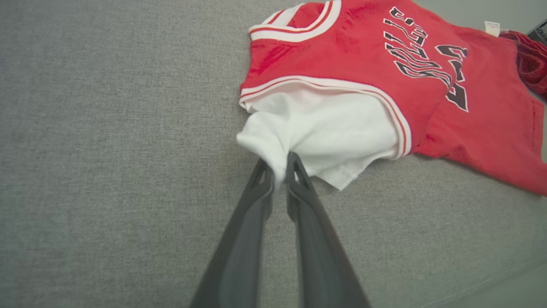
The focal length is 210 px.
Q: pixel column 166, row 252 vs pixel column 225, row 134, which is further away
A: Pixel column 225, row 134.
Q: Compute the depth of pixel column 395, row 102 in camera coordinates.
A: 5.9 inches.
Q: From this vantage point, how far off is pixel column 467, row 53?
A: 11.7 inches.
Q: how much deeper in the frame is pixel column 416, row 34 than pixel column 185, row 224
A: 5.1 inches.
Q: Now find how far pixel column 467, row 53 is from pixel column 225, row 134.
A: 14.9 inches.
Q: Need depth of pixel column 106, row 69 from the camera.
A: 6.0 inches.
